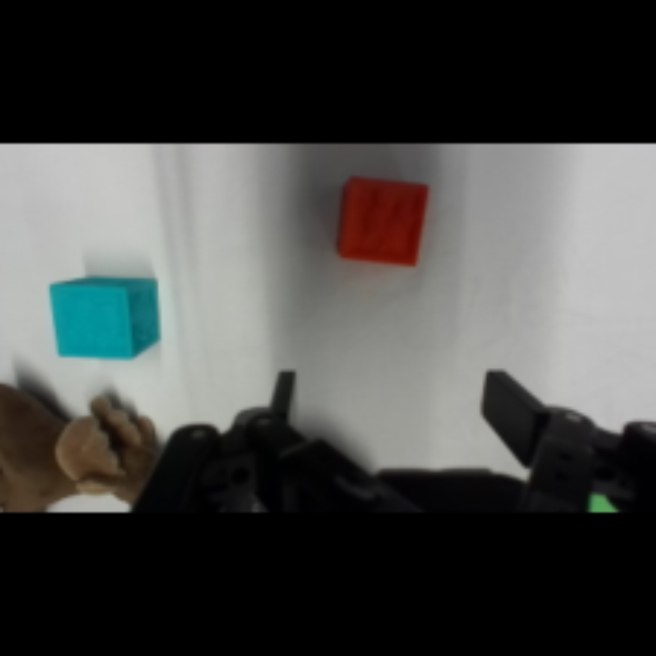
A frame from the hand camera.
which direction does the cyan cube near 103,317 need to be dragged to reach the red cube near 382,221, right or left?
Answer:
right
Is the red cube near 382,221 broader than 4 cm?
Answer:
yes
